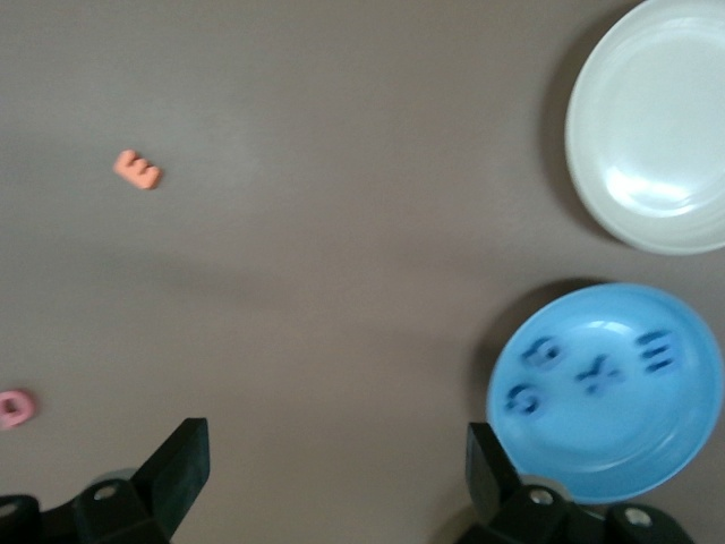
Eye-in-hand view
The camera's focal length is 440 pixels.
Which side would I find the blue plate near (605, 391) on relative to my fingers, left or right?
Right
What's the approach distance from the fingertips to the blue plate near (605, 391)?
Approx. 22cm
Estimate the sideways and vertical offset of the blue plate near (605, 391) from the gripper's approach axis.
23cm to the right / 6cm down
